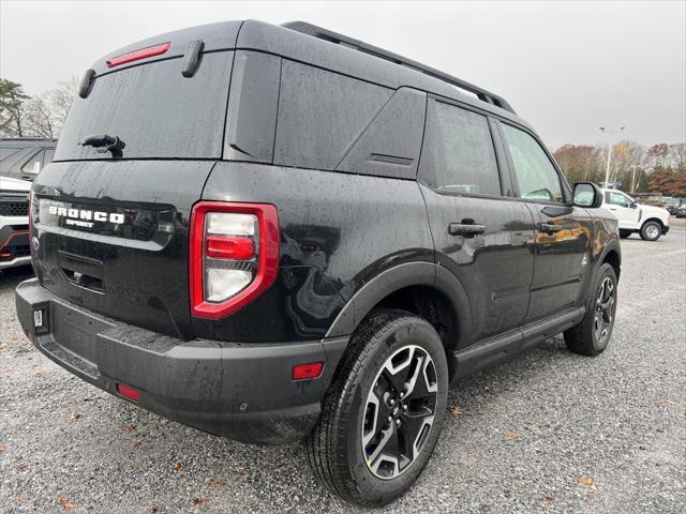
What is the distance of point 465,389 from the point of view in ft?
11.0

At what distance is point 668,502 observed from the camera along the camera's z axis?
2.16 meters

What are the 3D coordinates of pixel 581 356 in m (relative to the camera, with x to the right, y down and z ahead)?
(2.15, 0.89, 4.18)

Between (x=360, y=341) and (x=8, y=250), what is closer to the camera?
(x=360, y=341)

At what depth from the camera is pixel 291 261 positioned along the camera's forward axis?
1.60 m

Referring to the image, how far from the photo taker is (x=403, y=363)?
208 centimetres

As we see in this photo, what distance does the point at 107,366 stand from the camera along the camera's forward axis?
5.81 feet

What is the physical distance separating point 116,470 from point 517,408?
2.40 m

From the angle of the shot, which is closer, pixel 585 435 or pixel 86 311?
pixel 86 311

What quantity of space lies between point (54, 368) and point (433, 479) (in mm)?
2825

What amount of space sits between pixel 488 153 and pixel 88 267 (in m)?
2.21

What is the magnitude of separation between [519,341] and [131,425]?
2.35m

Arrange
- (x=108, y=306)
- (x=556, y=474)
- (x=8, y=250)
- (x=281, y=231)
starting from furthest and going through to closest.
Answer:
(x=8, y=250) > (x=556, y=474) > (x=108, y=306) > (x=281, y=231)

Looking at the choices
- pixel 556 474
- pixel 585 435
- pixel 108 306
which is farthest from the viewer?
pixel 585 435

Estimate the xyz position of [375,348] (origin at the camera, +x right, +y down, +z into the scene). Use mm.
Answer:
(134, 375, 1897)

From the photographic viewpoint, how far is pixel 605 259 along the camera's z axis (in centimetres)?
416

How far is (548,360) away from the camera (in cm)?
405

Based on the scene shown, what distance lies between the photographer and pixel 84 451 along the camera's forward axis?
2.37 meters

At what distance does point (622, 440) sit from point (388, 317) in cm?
178

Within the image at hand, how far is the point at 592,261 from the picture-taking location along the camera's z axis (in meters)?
3.74

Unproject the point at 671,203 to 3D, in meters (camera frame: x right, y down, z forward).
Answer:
(30.49, -4.92, 43.06)

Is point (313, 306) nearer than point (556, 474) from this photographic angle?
Yes

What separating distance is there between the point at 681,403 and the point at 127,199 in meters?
3.77
